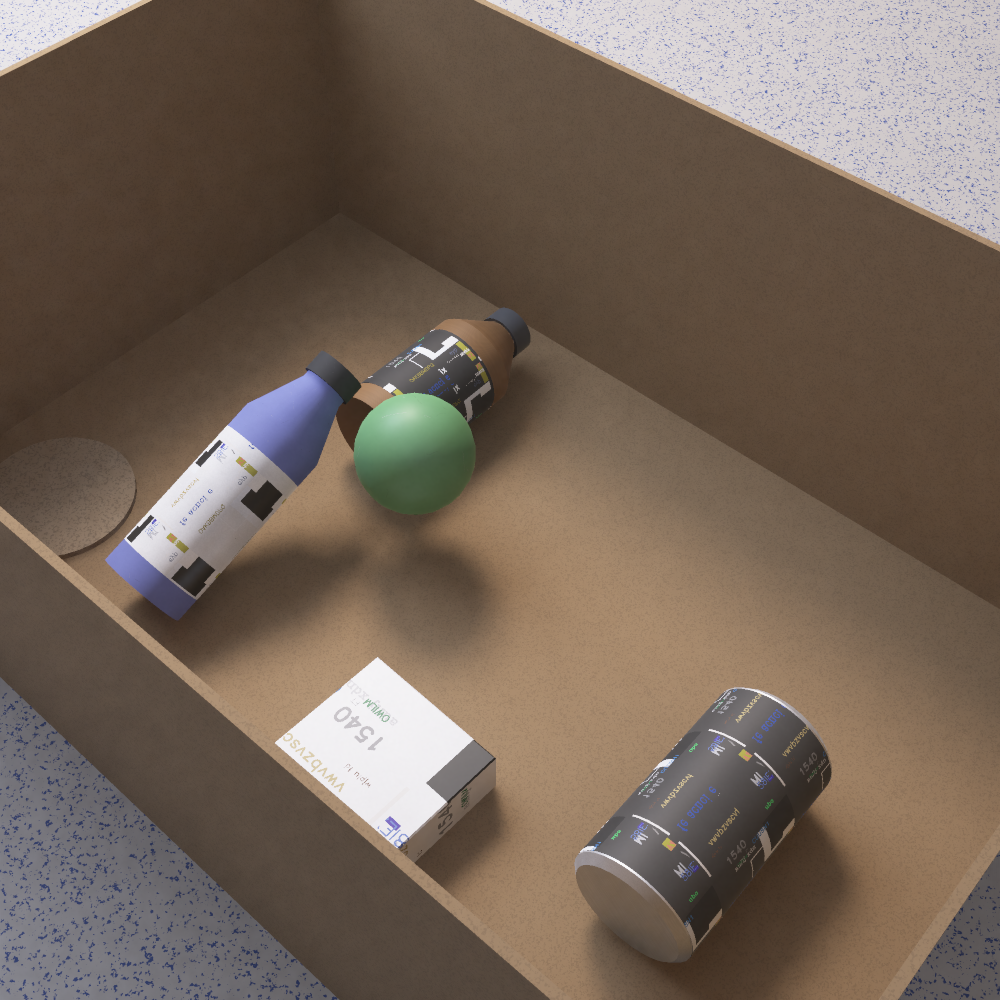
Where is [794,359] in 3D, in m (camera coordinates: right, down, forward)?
(0.163, -0.078, 0.740)

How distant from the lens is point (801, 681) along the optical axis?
716 millimetres

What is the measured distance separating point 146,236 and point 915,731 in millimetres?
539

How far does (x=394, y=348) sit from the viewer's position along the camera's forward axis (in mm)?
877

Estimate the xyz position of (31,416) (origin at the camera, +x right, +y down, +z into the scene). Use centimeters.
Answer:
(-29.3, -5.2, 83.6)

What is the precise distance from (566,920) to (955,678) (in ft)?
0.829

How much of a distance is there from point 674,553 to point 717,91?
1.559 ft

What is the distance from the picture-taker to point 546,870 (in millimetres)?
647

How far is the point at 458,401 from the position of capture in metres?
0.787

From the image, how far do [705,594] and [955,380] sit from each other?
179mm

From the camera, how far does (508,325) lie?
828mm

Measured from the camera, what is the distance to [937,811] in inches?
26.31

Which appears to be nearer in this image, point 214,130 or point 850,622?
point 850,622

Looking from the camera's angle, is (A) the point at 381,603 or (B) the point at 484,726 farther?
(A) the point at 381,603

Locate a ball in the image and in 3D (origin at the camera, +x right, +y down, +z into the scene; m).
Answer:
[414,453], at (-0.045, -0.024, 0.699)

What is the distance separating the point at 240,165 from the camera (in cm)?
86.3

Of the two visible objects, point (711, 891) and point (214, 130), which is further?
point (214, 130)

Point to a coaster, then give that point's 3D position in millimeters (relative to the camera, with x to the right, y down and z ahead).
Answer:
(68,492), at (-256, -4, 791)

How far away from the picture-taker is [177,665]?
0.465m
